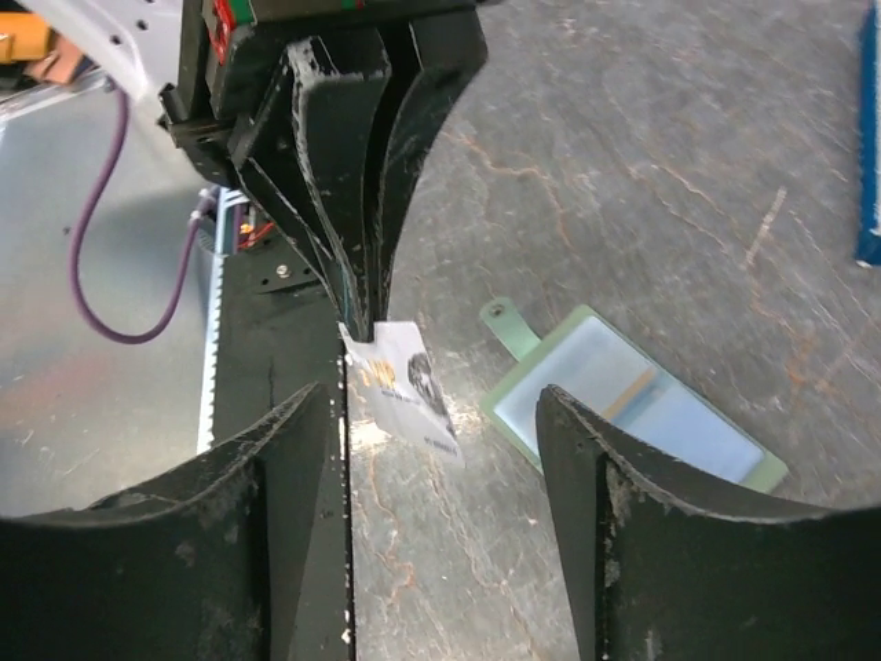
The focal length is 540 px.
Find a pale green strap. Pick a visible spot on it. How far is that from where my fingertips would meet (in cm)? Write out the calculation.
Where the fingertips would meet: at (430, 396), depth: about 14.9 cm
Pale green strap: at (500, 316), depth: about 39.7 cm
Ahead = object depth - fingertip depth = 39.7 - 14.9 = 24.8 cm
Right of the fingertips: about 4.8 cm
Down from the fingertips: about -3.0 cm
Distance = sqrt(ahead^2 + right^2 + down^2) = sqrt(24.8^2 + 4.8^2 + (-3.0)^2) = 25.4 cm
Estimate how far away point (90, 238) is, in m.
0.565
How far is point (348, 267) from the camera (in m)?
0.180
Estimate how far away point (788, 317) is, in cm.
33.9
